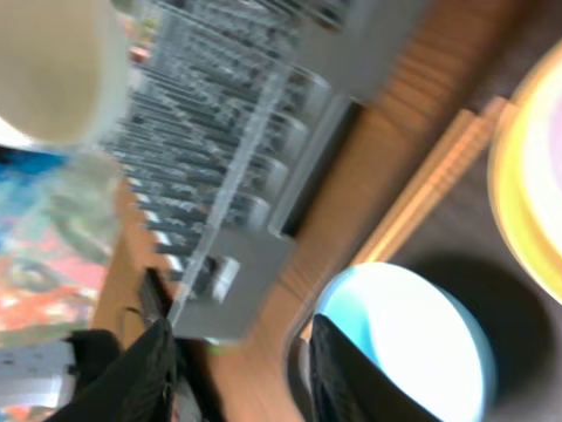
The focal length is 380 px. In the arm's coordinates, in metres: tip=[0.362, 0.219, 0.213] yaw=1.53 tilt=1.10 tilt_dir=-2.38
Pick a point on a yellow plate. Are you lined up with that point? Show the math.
Yellow plate: at (556, 276)
Going straight down, the gripper lands at: (548, 324)
Error right in the picture ≈ 0.010 m
Error up in the picture ≈ 0.026 m
Picture right, in the arm's axes = (cos(yaw), sin(yaw)) = (cos(1.53), sin(1.53)) = (0.041, 0.999)
Picture up, in the arm's axes = (-sin(yaw), cos(yaw)) = (-0.999, 0.041)
Move = error right × picture right + error up × picture up = 0.010 × (0.041, 0.999) + 0.026 × (-0.999, 0.041) = (-0.026, 0.011) m
Goal = tip + move = (0.362, 0.219) + (-0.026, 0.011) = (0.336, 0.230) m
Distance to move = √((-0.026)² + 0.011²) = 0.028 m
Lined up (within 0.02 m)? 0.028 ≥ 0.02, so no
